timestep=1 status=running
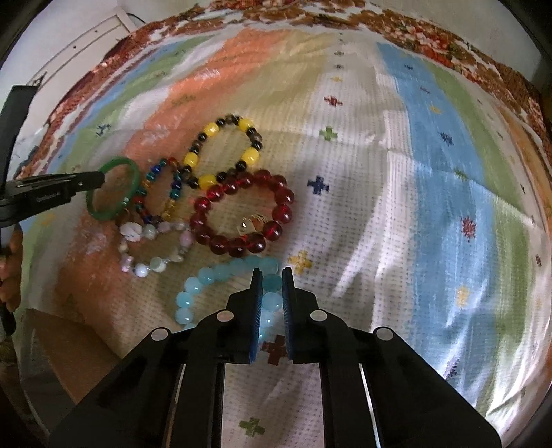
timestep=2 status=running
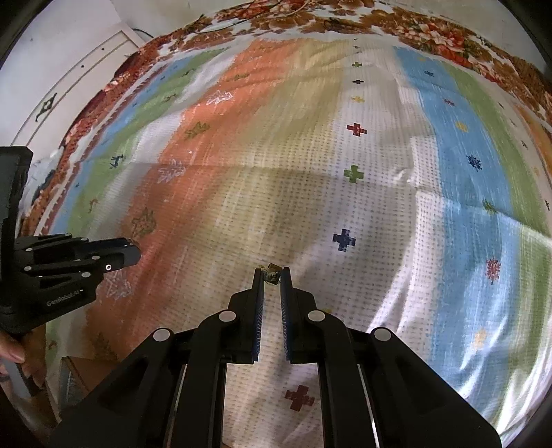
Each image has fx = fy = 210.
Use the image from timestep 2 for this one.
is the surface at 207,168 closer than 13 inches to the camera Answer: Yes.
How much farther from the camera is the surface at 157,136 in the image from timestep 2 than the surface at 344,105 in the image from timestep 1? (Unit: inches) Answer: 2.6
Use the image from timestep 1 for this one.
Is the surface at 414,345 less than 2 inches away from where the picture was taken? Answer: No.
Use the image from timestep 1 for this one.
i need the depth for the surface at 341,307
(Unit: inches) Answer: 4.7
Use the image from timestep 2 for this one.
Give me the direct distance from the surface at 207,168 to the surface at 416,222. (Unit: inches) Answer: 7.8
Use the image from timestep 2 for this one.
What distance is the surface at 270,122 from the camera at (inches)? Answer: 8.4
